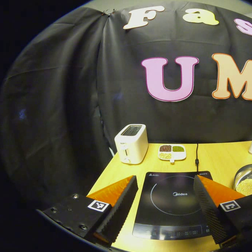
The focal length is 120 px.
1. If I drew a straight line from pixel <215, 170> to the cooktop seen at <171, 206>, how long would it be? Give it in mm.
302
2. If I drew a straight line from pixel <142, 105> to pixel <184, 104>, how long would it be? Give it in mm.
247
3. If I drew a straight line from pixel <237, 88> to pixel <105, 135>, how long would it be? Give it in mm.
933
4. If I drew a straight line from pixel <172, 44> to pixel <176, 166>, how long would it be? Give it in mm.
733
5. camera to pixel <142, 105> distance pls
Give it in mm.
679
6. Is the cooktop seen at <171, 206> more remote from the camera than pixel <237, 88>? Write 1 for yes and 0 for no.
0
